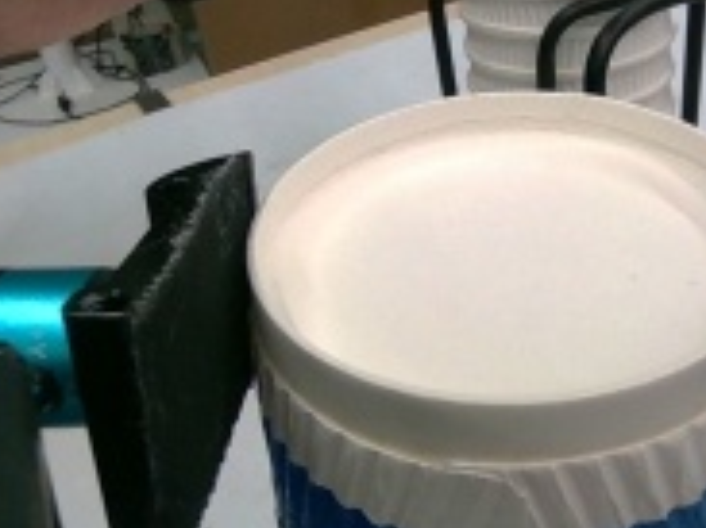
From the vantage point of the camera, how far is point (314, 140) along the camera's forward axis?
0.50 m

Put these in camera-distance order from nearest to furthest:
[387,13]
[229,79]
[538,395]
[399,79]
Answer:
1. [538,395]
2. [399,79]
3. [229,79]
4. [387,13]

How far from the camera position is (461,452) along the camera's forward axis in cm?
7.5

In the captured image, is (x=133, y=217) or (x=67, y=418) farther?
(x=133, y=217)

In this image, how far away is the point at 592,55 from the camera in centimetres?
23.2

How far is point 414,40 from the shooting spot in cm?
61.3

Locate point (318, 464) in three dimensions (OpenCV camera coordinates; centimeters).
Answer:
(-0.3, 2.0, 8.5)

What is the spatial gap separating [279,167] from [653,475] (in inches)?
16.61

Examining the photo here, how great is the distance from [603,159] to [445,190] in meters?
0.02

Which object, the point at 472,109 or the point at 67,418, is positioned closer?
the point at 67,418

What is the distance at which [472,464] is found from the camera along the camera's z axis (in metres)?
0.07

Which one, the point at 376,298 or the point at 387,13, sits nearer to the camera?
the point at 376,298

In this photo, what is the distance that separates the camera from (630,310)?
0.08 meters

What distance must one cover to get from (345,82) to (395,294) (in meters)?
0.49

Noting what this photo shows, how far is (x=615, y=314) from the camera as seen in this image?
82mm

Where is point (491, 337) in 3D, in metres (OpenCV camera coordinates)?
(0.014, 0.007, 0.082)

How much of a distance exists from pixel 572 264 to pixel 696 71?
0.785 ft

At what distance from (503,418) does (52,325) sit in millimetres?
45

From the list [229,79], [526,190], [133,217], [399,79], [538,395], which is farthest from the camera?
[229,79]

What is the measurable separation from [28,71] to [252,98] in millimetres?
2041

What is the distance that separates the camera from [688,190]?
96 millimetres

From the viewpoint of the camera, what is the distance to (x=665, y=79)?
291 millimetres

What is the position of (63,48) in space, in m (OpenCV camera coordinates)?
(-0.732, -0.554, 2.233)
